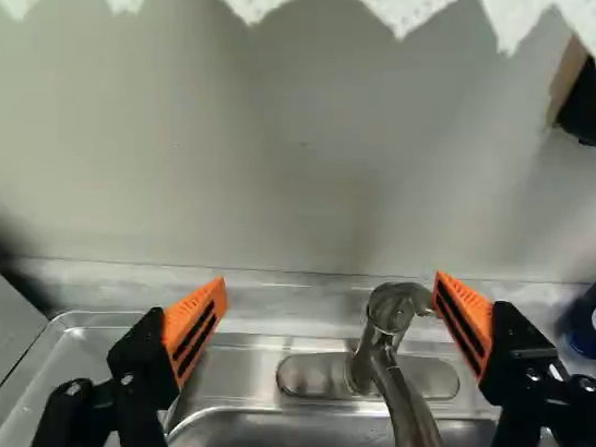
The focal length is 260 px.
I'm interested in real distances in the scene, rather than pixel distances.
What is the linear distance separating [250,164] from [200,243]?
0.512ft

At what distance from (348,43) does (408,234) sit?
23.6cm

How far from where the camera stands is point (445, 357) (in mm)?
384

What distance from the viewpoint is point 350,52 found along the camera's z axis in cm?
22.0

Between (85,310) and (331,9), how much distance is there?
54.2cm

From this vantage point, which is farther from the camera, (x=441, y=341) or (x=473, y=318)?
(x=441, y=341)

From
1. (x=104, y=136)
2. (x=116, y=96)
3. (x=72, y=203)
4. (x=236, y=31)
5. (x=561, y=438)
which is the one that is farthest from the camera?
(x=72, y=203)

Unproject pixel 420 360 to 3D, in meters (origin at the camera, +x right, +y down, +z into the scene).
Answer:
(0.188, 0.211, 0.380)

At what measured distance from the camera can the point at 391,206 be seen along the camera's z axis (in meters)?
0.32

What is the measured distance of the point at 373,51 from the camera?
21.7 cm

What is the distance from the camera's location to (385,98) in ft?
0.78

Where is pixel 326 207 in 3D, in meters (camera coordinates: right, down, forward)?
(0.037, -0.019, 0.326)

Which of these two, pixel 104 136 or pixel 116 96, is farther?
pixel 104 136

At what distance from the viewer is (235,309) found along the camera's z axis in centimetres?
43.2

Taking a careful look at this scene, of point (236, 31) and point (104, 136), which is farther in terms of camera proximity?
point (104, 136)

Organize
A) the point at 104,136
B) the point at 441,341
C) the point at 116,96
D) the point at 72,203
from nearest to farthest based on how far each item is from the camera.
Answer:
the point at 116,96 → the point at 104,136 → the point at 72,203 → the point at 441,341

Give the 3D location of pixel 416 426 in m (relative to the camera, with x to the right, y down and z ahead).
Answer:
(0.080, 0.138, 0.167)

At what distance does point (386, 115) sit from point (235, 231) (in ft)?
0.79

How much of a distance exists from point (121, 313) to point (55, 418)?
40.0 centimetres

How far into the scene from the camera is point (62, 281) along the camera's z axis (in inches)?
16.81

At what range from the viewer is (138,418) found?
97mm

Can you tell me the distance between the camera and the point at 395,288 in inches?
9.84

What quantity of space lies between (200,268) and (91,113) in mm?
233
